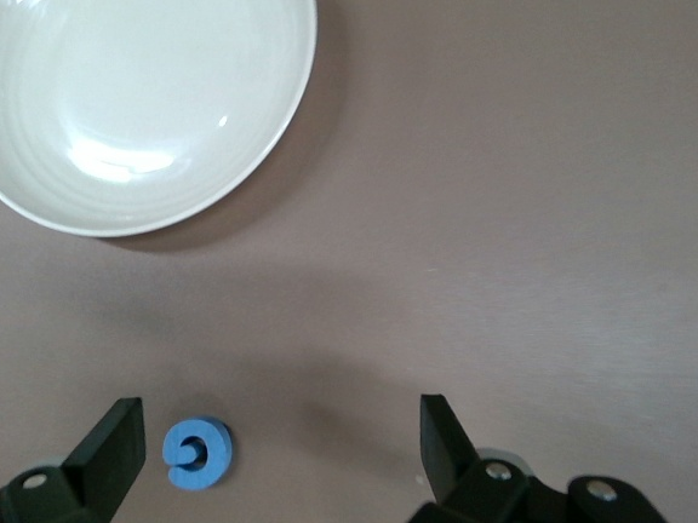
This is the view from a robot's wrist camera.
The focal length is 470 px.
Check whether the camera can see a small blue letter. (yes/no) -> Yes
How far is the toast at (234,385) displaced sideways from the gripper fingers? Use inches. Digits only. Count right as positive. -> No toast in view
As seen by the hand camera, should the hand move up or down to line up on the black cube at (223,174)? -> Not found
